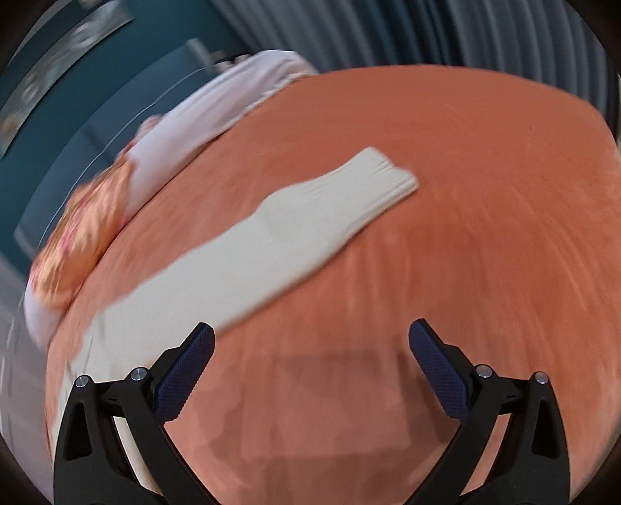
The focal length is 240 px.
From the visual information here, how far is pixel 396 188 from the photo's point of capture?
7.15 inches

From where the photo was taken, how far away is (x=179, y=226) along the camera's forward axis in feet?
1.142

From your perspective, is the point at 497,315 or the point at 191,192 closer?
the point at 497,315

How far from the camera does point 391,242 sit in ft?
0.529

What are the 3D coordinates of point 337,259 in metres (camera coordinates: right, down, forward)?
(0.020, 0.005, 0.173)

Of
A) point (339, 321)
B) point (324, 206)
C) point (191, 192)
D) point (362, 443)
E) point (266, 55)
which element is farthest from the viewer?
point (266, 55)

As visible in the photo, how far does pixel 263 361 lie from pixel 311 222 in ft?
0.377

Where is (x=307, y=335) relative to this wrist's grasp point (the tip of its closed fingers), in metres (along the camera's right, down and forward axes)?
(-0.003, 0.016, 0.018)

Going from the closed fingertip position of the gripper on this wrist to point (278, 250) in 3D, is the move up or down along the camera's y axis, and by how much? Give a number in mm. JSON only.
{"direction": "up", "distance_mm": 39}

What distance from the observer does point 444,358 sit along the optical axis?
0.238 feet

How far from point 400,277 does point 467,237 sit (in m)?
0.056

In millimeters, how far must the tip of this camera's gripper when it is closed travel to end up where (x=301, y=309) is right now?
33

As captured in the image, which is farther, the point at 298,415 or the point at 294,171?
the point at 294,171

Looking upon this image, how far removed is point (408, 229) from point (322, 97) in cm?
43.1

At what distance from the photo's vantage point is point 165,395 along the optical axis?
2.34 inches

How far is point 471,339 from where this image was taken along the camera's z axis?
0.101 meters

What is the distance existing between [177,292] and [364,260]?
0.191 m

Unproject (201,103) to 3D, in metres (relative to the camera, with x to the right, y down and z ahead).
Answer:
(-0.345, -0.475, 0.588)

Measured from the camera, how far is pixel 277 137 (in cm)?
39.3

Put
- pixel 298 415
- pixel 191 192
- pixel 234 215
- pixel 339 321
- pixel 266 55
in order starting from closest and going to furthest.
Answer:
pixel 298 415
pixel 339 321
pixel 234 215
pixel 191 192
pixel 266 55

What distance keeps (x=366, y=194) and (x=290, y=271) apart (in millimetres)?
88

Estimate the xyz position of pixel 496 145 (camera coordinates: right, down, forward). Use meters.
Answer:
(0.187, -0.108, 0.166)

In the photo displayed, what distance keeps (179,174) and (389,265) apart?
2.182ft

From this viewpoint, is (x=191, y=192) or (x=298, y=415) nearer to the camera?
(x=298, y=415)

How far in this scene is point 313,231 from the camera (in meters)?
0.190

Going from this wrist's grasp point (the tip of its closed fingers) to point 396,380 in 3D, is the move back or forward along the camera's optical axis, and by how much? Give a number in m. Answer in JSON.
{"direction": "back", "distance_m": 0.021}

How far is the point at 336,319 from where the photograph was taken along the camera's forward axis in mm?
145
